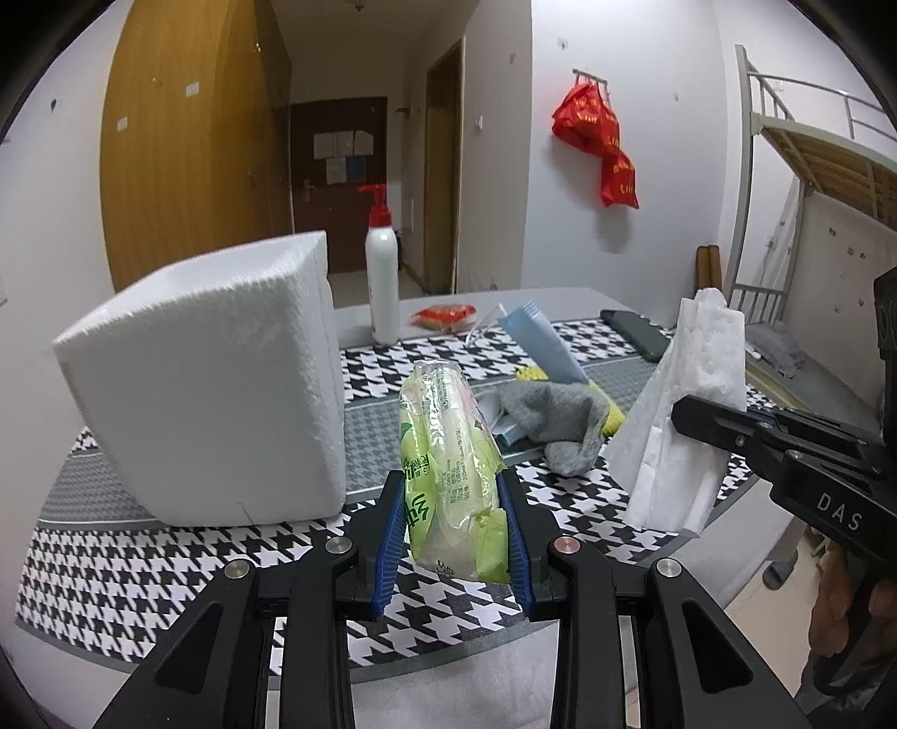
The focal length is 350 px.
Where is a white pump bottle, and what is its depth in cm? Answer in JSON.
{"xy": [383, 264], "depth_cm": 37.3}
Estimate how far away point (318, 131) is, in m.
2.668
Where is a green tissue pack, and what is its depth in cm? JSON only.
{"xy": [449, 449], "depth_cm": 11.1}
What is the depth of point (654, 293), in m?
1.733
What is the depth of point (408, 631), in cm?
15.3
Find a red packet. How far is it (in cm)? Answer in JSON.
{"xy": [446, 314], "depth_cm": 46.4}
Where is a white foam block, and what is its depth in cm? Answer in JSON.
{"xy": [213, 382], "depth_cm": 14.0}
